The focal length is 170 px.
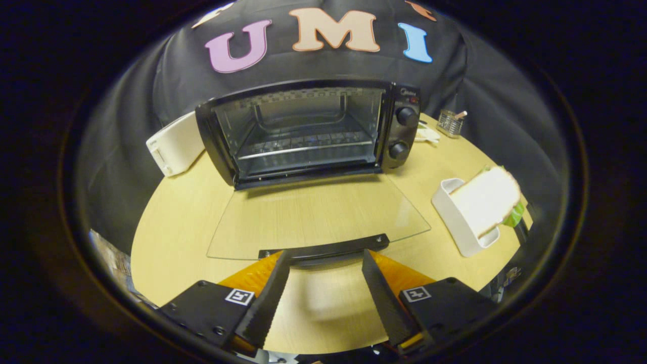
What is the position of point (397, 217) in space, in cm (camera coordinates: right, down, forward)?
(10.6, 5.1, 23.4)

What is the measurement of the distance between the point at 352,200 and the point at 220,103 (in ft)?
0.85

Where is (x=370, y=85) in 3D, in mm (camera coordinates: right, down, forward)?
(57, -158, 174)

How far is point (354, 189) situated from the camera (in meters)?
0.29

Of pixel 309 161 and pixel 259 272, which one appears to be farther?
pixel 309 161

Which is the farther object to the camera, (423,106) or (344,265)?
(423,106)

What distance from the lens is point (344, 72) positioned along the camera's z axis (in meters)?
0.49

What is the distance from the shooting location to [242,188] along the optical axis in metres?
0.26

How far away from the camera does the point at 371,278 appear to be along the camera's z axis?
0.345 feet

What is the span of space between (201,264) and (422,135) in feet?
2.05

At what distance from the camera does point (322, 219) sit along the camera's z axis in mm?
240

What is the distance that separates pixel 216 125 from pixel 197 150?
0.34m

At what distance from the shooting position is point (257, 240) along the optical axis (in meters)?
0.21

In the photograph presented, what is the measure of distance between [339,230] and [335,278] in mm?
78

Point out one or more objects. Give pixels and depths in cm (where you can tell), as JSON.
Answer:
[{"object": "door handle", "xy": [324, 248]}, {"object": "white holder", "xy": [457, 222], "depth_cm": 17.5}, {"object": "table", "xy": [172, 237]}]

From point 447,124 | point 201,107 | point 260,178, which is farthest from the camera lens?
point 447,124

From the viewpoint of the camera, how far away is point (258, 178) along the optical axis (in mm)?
267

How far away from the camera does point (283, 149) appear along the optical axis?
261 mm
